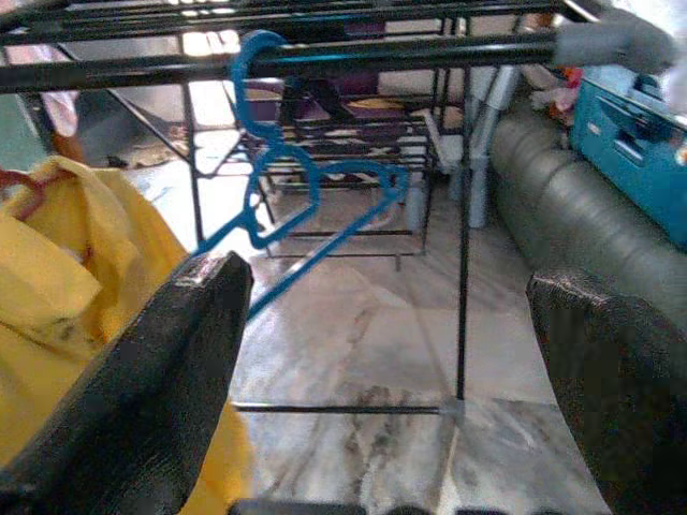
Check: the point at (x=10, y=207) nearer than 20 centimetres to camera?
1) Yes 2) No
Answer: 2) No
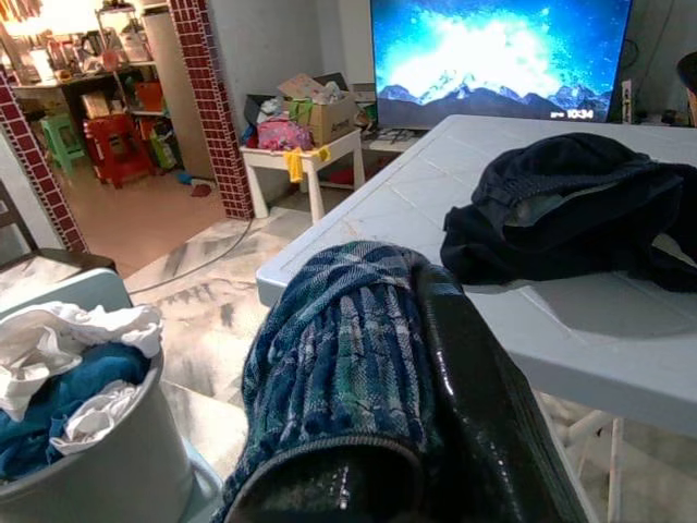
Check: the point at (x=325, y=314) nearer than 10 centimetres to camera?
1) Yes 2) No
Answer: 1) Yes
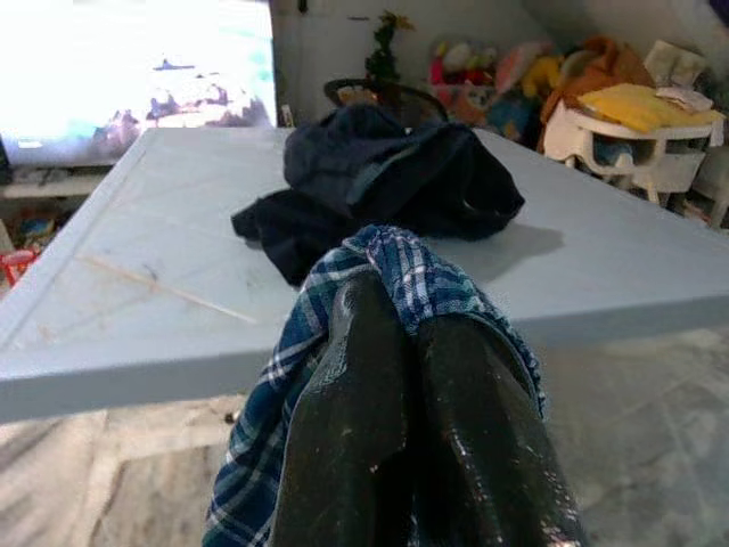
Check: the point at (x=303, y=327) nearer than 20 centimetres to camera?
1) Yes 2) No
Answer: 1) Yes
